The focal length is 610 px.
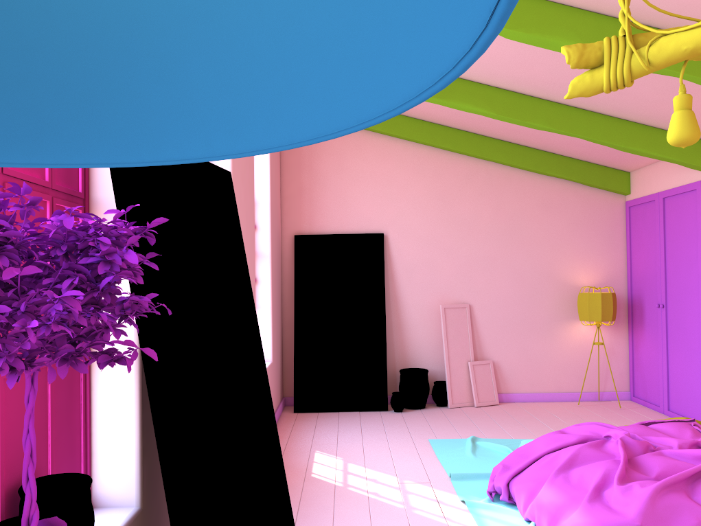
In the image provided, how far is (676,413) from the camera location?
6782 mm

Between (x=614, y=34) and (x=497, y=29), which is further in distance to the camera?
(x=614, y=34)

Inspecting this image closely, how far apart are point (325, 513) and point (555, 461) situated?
5.36 feet

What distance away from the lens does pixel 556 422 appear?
6.69 metres

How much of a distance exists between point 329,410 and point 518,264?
306 centimetres

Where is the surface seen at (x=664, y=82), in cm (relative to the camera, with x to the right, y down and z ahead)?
(259, -149, 504)

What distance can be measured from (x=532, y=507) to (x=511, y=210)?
4716 mm

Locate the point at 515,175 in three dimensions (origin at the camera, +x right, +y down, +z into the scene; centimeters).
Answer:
(214, -114, 793)

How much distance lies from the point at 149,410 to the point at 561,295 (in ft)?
21.1

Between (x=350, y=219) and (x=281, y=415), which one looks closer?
(x=281, y=415)

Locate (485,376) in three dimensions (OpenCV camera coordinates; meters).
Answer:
(1.72, 1.44, 7.70)

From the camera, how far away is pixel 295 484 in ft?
15.7

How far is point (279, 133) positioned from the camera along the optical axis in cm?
43

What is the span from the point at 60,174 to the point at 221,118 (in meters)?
2.05

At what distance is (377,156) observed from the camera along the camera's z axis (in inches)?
312

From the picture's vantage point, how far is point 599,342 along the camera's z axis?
756cm

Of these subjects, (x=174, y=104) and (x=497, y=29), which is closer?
(x=497, y=29)

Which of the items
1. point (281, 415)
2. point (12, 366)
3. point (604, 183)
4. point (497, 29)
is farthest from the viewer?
point (604, 183)

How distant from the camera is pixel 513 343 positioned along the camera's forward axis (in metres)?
7.87

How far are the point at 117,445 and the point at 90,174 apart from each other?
109 centimetres

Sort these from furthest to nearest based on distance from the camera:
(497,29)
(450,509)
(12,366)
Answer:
1. (450,509)
2. (12,366)
3. (497,29)

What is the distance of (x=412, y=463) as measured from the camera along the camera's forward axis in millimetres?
5263

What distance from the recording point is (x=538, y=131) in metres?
7.10
